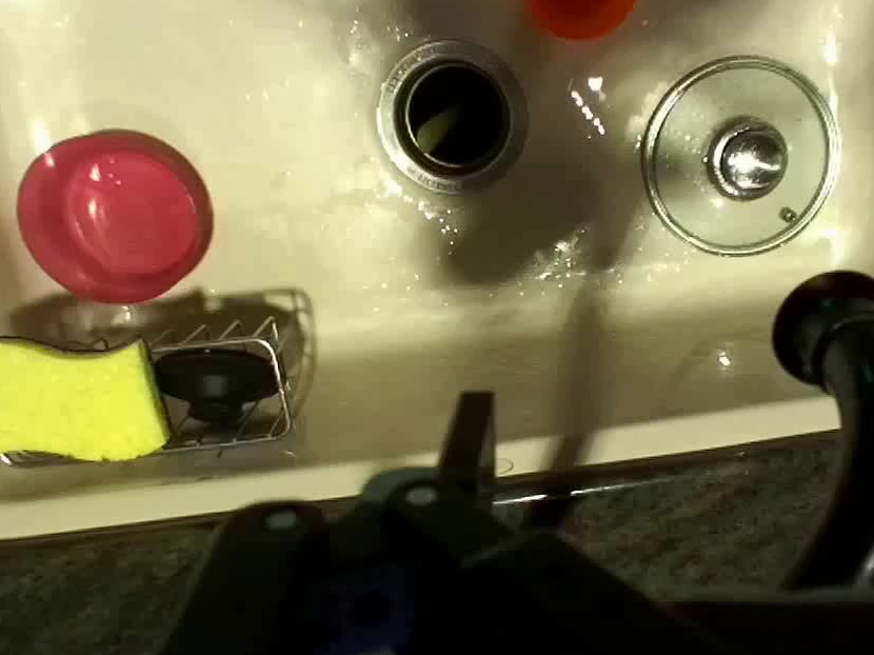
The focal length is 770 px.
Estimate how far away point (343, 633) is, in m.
0.114
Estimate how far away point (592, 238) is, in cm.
62.4
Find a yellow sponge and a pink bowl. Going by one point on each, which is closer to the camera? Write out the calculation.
Yellow sponge: pixel (53, 398), depth ≈ 46.2 cm
Pink bowl: pixel (117, 215), depth ≈ 58.6 cm
Compare the depths: 46.2 < 58.6
Closer to the camera: yellow sponge
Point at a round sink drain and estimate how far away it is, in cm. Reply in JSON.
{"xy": [393, 119], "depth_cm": 59.1}
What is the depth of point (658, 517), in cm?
57.2
